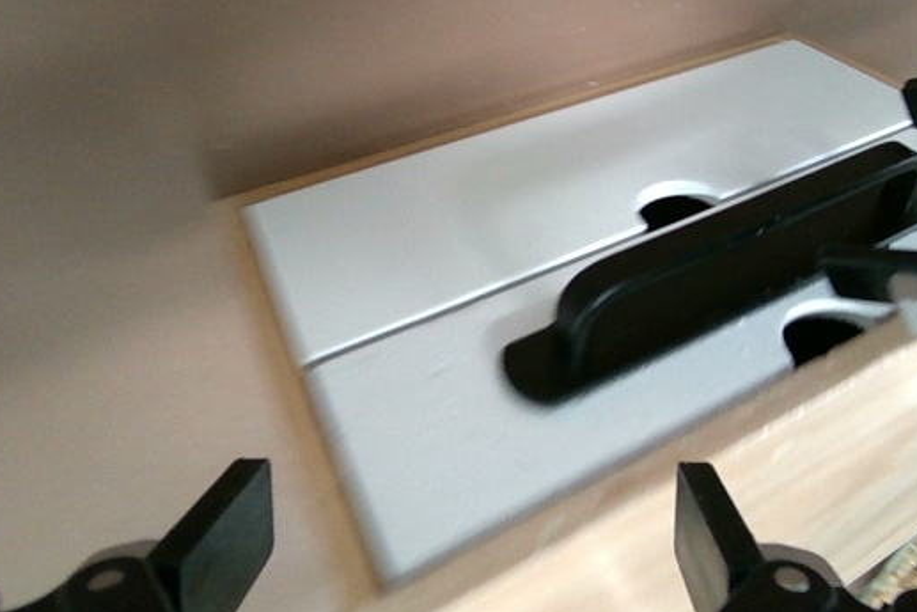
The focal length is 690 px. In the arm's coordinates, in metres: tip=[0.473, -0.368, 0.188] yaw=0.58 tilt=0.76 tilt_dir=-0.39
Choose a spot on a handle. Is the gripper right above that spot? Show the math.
Handle: pixel (728, 263)
Where the gripper would land: (280, 114)
Offset right in the image ≈ 0.113 m
Offset up in the image ≈ -0.013 m
Image right, in the arm's axes = (cos(yaw), sin(yaw)) = (cos(0.58), sin(0.58)) = (0.836, 0.548)
Image up, in the arm's axes = (-sin(yaw), cos(yaw)) = (-0.548, 0.836)
Move = offset right × image right + offset up × image up = 0.113 × (0.836, 0.548) + (-0.013) × (-0.548, 0.836) = (0.102, 0.051) m
New position = tip + move = (0.473, -0.368) + (0.102, 0.051) = (0.575, -0.317) m
Distance to move = √(0.102² + 0.051²) = 0.114 m
Lined up (within 0.02 m)? 0.114 ≥ 0.02, so no
